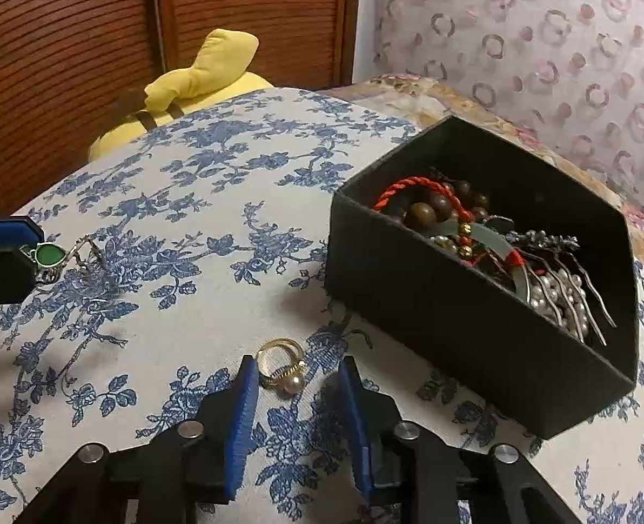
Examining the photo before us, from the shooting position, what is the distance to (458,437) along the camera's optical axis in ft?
0.360

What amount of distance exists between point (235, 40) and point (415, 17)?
5.610 ft

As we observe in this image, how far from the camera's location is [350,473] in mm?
100

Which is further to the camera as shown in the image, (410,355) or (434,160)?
(434,160)

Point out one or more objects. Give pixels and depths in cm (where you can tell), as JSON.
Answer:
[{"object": "wooden slatted door", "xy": [84, 28]}, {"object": "gold pearl ring", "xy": [284, 364]}, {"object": "black jewelry box", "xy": [435, 288], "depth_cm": 10.6}, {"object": "yellow plush toy", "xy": [187, 88], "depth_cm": 48.3}]

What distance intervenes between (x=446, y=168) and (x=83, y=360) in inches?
9.10

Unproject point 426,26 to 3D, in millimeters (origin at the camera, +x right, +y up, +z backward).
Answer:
(649, 1424, -1571)

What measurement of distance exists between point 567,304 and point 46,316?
27.0 centimetres

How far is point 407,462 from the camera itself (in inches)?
2.64

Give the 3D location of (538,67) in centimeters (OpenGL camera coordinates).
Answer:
(120.0, 108.2, -130.3)

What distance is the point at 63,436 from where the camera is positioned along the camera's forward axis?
9.3 centimetres

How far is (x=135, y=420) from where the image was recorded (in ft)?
0.346

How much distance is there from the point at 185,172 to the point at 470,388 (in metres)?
0.225

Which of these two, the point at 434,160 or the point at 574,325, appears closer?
the point at 574,325

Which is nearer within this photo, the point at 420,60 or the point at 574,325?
the point at 574,325

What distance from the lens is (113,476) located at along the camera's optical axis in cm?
5.4

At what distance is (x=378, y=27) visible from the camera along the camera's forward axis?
176.0 cm

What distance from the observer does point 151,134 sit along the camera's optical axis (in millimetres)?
271
